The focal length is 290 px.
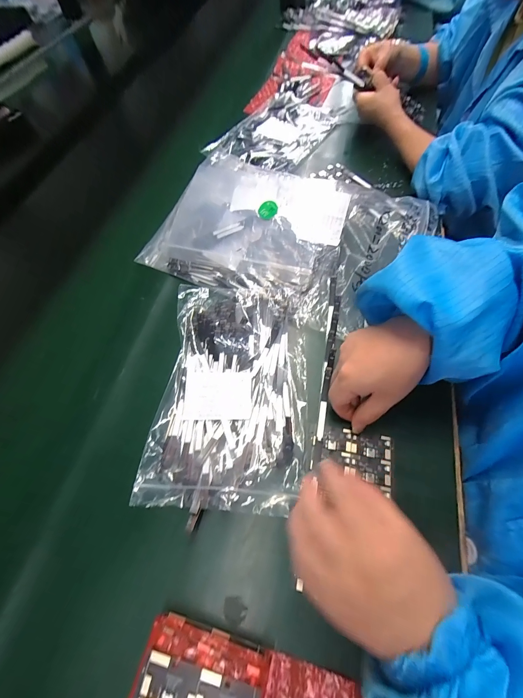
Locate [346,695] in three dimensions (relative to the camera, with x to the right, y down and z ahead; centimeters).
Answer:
(5.9, 23.9, 20.5)

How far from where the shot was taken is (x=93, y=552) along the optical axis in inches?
13.81

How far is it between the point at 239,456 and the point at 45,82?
168.2cm

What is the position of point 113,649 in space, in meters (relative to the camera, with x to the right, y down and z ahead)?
(-0.140, 0.283, 0.280)

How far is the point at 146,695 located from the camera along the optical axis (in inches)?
7.56

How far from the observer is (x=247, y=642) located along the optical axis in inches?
8.80

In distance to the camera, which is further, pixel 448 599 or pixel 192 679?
pixel 192 679

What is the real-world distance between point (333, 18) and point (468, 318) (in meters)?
1.061

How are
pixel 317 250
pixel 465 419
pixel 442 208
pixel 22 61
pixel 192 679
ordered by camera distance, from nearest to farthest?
pixel 192 679, pixel 465 419, pixel 317 250, pixel 442 208, pixel 22 61

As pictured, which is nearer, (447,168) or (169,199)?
(447,168)

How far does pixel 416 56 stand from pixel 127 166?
95.6 centimetres

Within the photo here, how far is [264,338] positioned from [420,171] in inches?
13.02

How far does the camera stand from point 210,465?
271 millimetres

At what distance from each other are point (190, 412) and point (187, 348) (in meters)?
0.073

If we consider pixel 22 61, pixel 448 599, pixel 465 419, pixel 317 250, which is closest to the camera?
pixel 448 599

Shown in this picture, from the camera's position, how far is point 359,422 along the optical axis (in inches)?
10.75

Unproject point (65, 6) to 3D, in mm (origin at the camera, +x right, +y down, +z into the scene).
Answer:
(-637, -1114, 931)

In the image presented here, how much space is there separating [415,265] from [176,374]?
25.0cm

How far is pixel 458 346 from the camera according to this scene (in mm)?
211

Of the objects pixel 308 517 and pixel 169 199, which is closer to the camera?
pixel 308 517

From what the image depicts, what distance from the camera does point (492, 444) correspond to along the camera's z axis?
0.237 meters

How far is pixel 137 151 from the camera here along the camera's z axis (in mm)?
1071

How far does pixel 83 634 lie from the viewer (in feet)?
0.929
